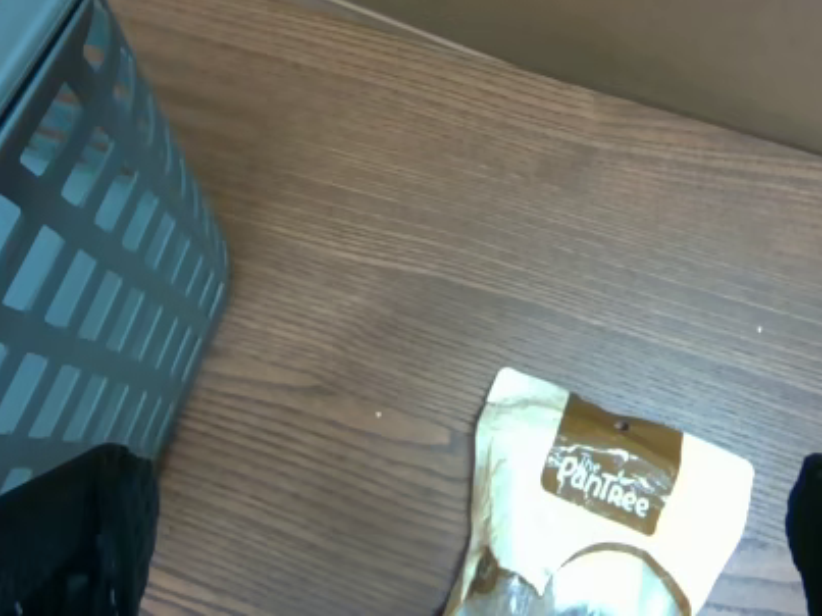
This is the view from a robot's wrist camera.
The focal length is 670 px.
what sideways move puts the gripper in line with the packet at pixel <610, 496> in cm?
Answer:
right: 8.0
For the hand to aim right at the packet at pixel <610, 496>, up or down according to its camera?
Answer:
down
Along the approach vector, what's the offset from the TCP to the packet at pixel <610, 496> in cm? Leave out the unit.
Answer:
19.4
